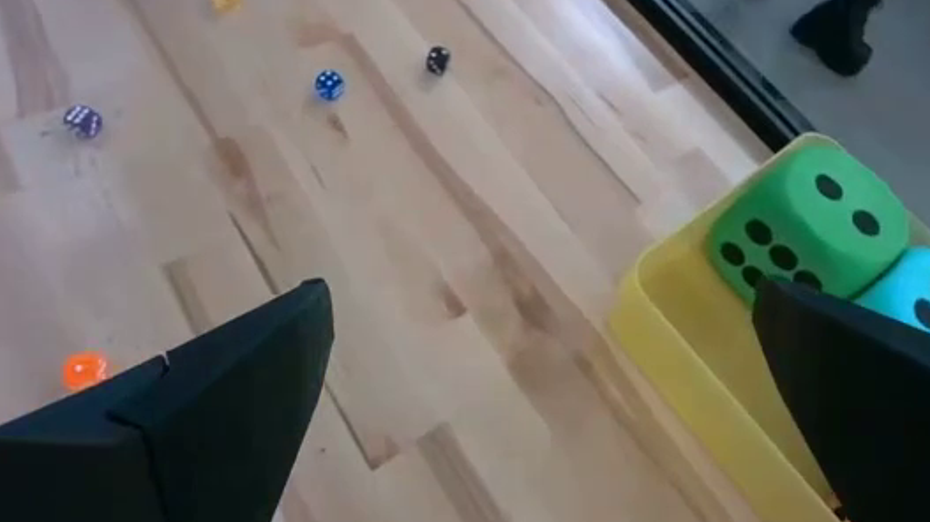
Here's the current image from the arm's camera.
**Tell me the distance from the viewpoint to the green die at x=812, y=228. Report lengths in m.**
Around 0.31 meters.

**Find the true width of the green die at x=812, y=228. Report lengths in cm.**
I'd put it at 10 centimeters.

